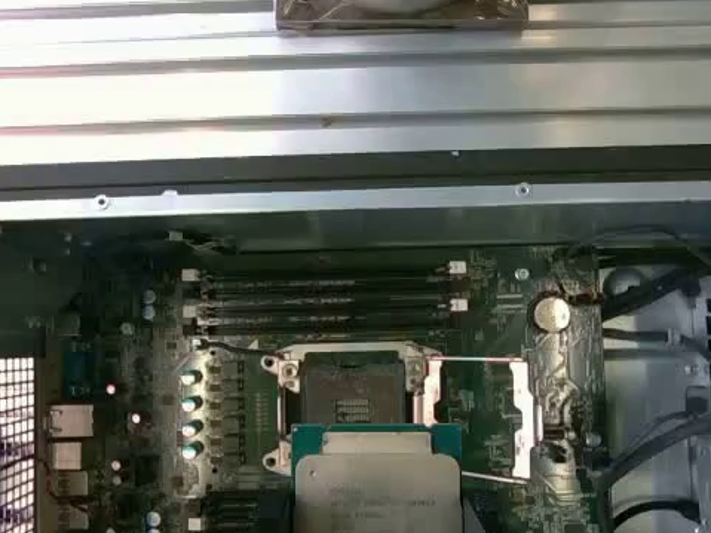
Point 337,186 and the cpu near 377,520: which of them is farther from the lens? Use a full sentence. Between point 337,186 and the cpu near 377,520, the one lying at greater depth is point 337,186.
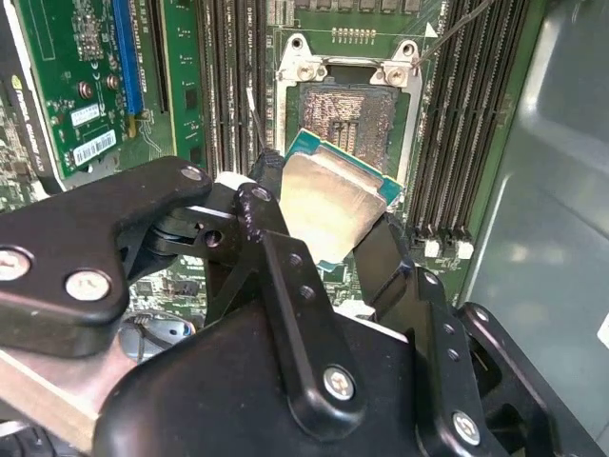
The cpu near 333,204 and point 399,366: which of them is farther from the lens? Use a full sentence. Between the cpu near 333,204 and point 399,366, the one lying at greater depth is the cpu near 333,204.
